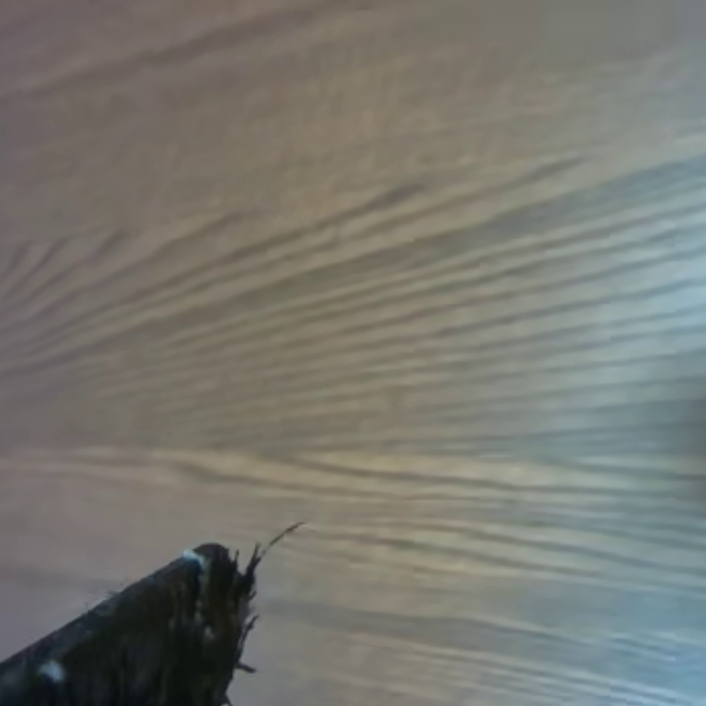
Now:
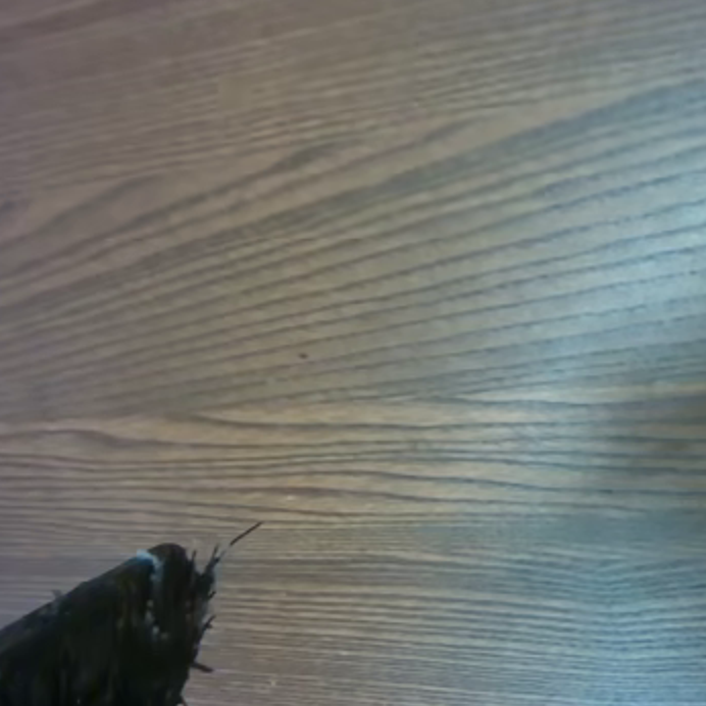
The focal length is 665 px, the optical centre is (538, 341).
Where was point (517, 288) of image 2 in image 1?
[627, 344]
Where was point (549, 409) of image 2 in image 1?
[660, 478]
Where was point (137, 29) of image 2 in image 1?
[243, 61]
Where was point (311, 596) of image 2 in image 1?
[398, 652]
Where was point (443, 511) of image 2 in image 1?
[539, 578]
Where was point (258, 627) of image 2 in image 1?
[344, 676]
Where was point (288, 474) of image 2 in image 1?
[379, 523]
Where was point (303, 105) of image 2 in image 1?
[404, 140]
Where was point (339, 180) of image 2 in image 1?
[440, 220]
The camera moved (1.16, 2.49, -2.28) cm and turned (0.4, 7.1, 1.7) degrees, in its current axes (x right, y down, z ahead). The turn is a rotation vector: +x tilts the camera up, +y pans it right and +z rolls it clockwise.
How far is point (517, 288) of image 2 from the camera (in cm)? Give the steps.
Same point in image 1: (627, 344)
Lens distortion: small
Corrected for the turn = (627, 344) rotated by (-0.4, -7.1, -1.7) degrees = (544, 347)
Shift in y = 347 - 288 = 59 px
Pixels from centre = 347 - 341 = 6 px
Depth = (focal length × move down - pixels from centre × move ahead) / shift = (665 × 2.49 - 6 × (-2.28)) / 59 = (1655.85 - (-13.68)) / 59 = 1669.53 / 59 = 28.3 cm
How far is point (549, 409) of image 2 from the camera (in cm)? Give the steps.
Same point in image 1: (660, 478)
Lens distortion: small
Corrected for the turn = (660, 478) rotated by (-0.4, -7.1, -1.7) degrees = (580, 478)
Shift in y = 478 - 409 = 69 px
Pixels from centre = 478 - 341 = 137 px
Depth = (focal length × move down - pixels from centre × move ahead) / shift = (665 × 2.49 - 137 × (-2.28)) / 69 = (1655.85 - (-312.36)) / 69 = 1968.21 / 69 = 28.5 cm
